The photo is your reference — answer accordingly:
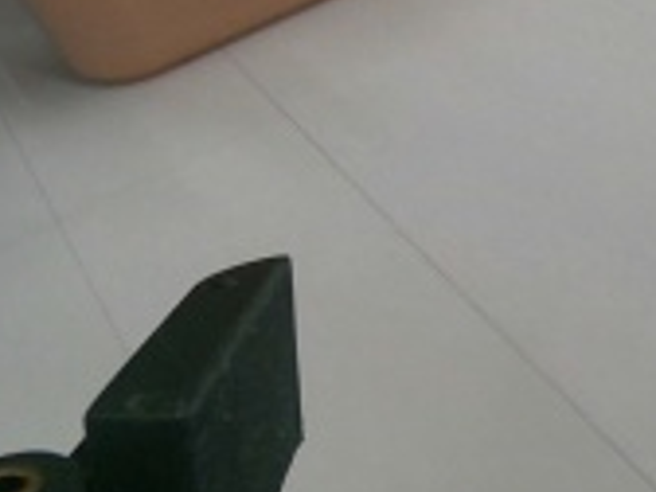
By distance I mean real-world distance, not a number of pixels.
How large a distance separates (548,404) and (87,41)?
0.244m

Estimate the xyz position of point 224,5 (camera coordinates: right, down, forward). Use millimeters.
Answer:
(-42, -101, 371)

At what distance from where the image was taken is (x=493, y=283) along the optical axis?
0.252 metres

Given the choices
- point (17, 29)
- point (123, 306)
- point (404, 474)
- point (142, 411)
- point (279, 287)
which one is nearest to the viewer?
point (142, 411)

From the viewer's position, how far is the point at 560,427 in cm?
20.8

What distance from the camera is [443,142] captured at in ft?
1.003

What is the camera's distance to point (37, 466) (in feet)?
0.243

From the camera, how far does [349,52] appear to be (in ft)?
1.179

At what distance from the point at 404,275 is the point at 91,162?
142 millimetres

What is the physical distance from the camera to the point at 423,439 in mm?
216

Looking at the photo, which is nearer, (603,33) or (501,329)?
(501,329)

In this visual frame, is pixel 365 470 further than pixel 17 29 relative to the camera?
No

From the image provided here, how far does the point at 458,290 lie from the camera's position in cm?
25.3

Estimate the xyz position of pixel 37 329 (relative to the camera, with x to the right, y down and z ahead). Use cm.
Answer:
(-8.9, 2.7, 28.3)

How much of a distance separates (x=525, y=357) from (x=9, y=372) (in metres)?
0.155

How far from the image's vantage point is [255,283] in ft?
0.324

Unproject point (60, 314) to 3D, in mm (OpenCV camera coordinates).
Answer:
(-83, 22, 286)

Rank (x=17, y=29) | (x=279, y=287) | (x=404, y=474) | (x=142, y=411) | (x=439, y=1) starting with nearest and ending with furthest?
(x=142, y=411) < (x=279, y=287) < (x=404, y=474) < (x=439, y=1) < (x=17, y=29)

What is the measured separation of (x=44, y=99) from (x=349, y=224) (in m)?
0.164

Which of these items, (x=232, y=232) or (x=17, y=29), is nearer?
(x=232, y=232)

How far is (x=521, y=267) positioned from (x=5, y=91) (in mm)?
248

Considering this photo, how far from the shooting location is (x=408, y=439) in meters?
0.217

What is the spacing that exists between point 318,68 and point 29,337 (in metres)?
0.154
